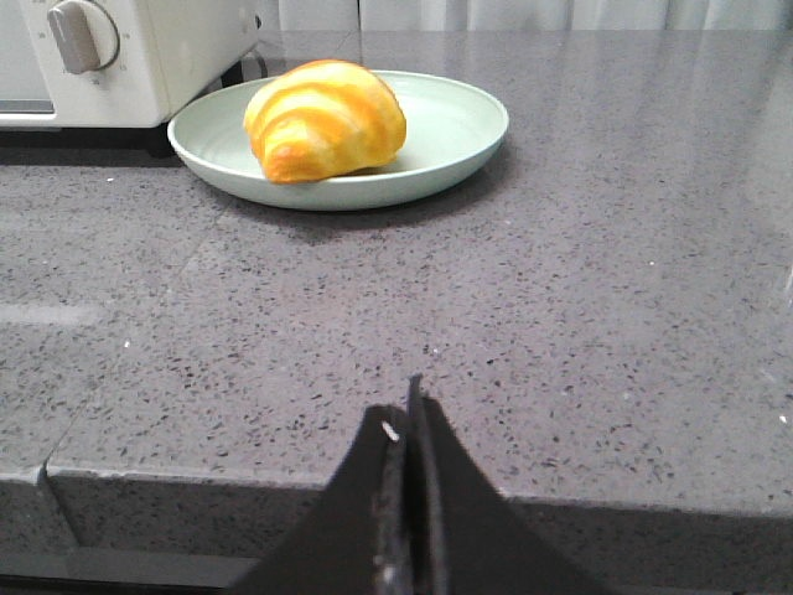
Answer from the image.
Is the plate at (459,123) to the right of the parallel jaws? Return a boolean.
true
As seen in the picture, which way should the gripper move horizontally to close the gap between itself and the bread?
left
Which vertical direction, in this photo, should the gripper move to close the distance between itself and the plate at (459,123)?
up
